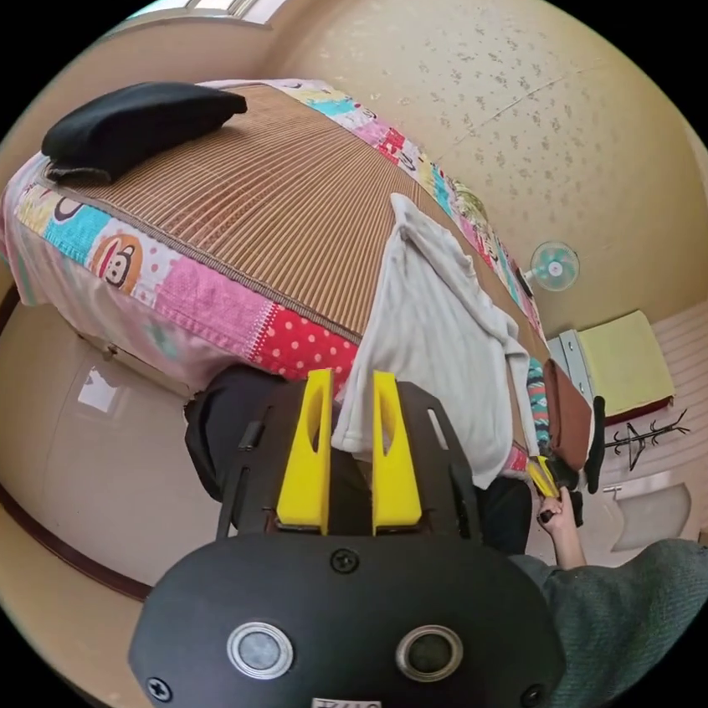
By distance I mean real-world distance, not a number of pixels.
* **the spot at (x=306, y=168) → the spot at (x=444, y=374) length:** 20 inches
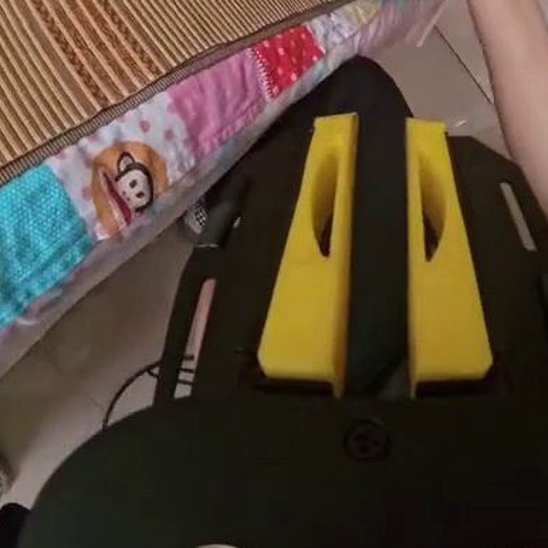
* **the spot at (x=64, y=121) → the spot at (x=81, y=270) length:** 4 inches
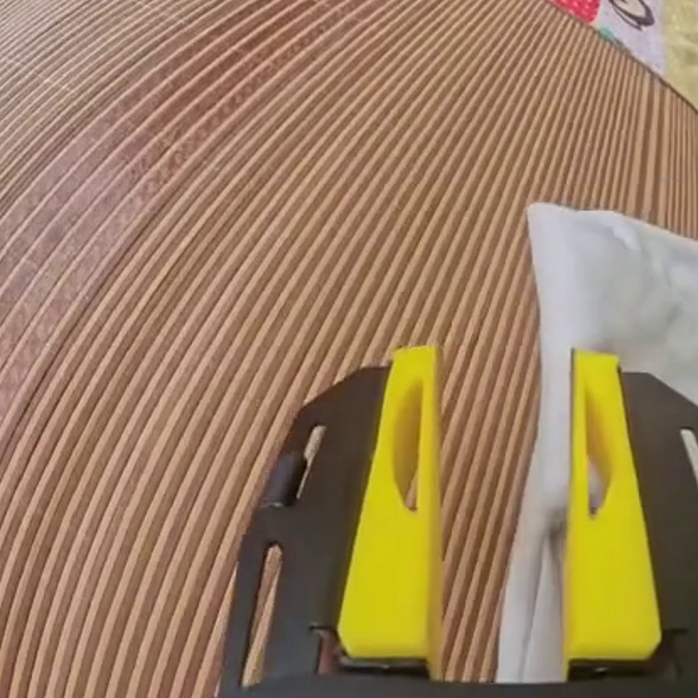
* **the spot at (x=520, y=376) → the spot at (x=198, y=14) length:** 15 inches
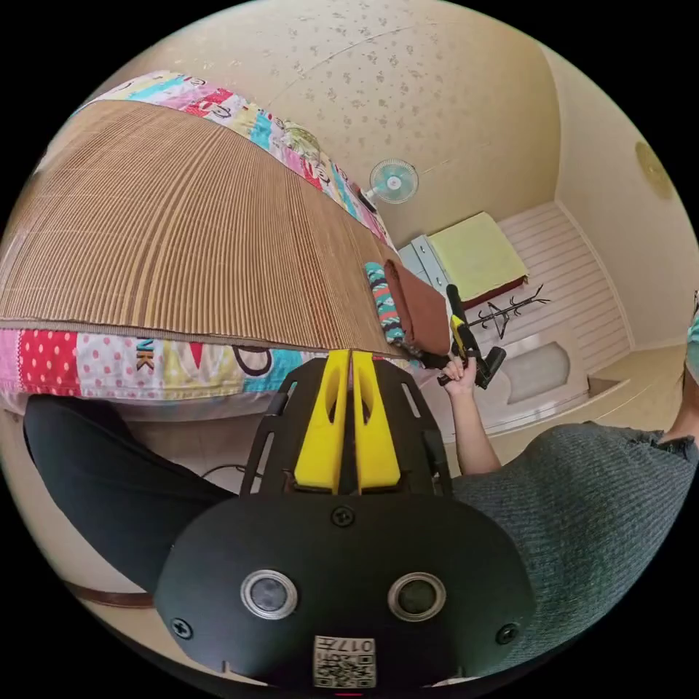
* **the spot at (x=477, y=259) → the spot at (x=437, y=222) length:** 27 inches
